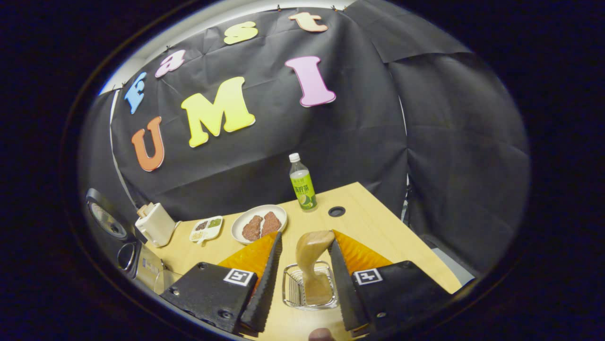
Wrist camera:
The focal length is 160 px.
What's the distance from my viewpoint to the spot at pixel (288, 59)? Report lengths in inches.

20.6 inches

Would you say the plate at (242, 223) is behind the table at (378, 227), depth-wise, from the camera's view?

yes

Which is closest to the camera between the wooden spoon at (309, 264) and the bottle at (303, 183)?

the wooden spoon

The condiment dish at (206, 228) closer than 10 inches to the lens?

no

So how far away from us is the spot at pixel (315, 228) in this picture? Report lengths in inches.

16.1 inches

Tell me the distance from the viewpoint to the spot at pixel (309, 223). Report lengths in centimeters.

43.3 centimeters

